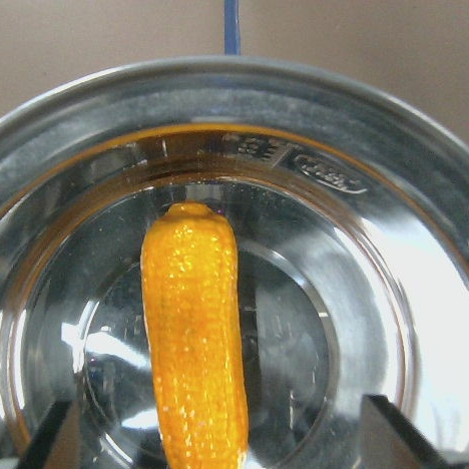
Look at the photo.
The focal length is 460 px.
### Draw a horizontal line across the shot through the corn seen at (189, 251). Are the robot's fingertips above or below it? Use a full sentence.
In the shot, the robot's fingertips are below the corn seen at (189, 251).

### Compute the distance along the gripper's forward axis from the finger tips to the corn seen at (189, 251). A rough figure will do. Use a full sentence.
Counting only the direction the gripper points, the corn seen at (189, 251) is ahead of the jaw tips by 2 inches.

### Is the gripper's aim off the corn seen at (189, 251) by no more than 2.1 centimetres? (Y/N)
N

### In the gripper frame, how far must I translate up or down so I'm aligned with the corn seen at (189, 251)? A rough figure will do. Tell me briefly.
It's 2 inches up in the gripper's frame.

